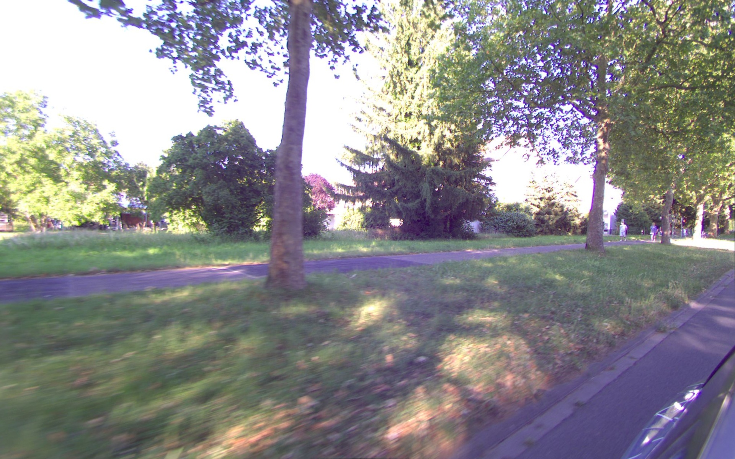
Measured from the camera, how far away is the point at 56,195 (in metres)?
33.4

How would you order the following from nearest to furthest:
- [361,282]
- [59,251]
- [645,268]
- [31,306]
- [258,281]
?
[31,306] < [258,281] < [361,282] < [645,268] < [59,251]

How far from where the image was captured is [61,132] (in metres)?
34.2

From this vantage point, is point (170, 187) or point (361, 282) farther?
point (170, 187)

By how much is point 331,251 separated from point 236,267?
568 cm

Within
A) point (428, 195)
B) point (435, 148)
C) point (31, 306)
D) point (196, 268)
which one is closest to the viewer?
point (31, 306)

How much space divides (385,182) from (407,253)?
1780 cm

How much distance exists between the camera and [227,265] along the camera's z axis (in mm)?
9985

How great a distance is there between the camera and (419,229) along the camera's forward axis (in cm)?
3095

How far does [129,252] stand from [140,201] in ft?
114

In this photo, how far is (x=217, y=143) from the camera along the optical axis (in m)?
20.3

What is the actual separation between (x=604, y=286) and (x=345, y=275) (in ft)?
16.2

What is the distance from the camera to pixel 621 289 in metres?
7.74

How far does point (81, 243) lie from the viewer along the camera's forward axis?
53.3 feet

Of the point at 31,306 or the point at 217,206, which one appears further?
the point at 217,206

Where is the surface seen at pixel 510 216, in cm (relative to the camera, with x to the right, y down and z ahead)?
(1635, -89, 4204)

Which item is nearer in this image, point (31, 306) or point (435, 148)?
point (31, 306)

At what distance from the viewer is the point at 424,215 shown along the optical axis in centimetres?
3178

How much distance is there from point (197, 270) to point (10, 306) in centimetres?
408

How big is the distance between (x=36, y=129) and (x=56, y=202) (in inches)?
337

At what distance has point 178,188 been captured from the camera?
74.0 feet

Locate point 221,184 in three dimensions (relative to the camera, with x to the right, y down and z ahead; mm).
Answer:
(-8004, -2199, 21499)

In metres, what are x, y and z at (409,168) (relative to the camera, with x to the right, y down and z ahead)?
(3.51, -4.06, 28.23)
